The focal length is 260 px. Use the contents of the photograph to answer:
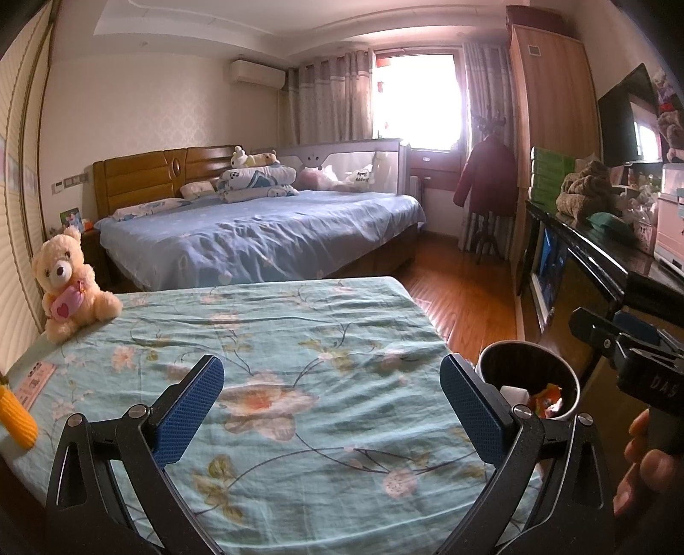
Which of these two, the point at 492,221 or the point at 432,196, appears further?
the point at 432,196

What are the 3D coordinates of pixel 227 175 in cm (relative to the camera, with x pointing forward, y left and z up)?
(174.6, 84.7, 76.5)

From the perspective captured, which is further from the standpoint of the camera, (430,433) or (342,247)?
(342,247)

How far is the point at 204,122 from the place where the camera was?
2.29 meters

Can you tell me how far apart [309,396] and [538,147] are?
5.857 ft

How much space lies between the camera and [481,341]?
1.13 m

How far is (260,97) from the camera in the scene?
2.79 metres

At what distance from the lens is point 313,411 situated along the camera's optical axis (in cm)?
25.7

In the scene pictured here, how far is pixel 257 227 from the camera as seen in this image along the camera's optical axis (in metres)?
0.79

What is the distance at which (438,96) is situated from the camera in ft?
7.42

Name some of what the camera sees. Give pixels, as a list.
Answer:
- pink-and-white card (36, 380)

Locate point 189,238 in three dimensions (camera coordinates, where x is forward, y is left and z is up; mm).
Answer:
(668, 437, 115)

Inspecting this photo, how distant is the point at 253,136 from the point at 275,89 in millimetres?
839

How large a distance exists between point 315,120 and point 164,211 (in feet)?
7.29

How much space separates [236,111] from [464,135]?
8.596 ft

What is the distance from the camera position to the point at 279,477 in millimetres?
178

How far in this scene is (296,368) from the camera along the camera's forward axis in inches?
12.61

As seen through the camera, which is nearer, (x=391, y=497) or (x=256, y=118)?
(x=391, y=497)
